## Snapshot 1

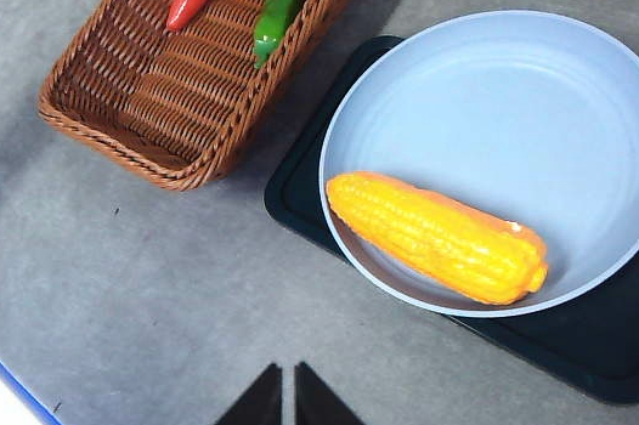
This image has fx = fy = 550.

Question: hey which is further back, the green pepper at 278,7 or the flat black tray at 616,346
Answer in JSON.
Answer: {"value": "green pepper"}

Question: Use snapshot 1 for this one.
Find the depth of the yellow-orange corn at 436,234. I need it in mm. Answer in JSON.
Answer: {"value_mm": 301}

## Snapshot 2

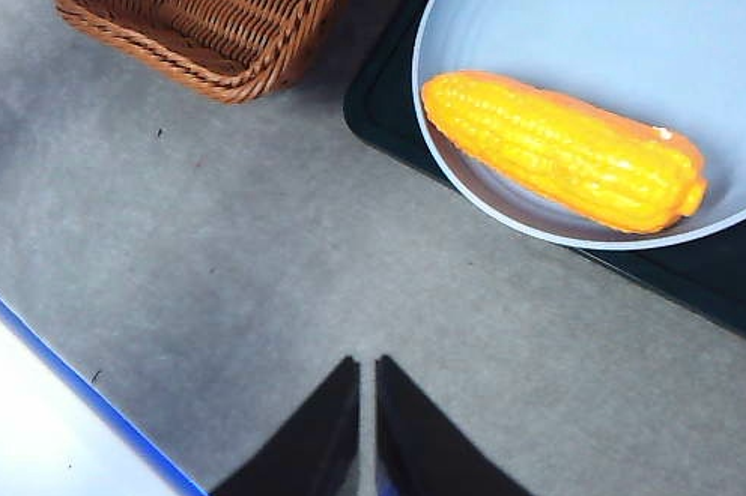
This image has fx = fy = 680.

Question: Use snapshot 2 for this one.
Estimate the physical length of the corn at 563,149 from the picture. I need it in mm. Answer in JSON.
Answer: {"value_mm": 132}

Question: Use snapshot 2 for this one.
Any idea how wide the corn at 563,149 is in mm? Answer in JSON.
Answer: {"value_mm": 46}

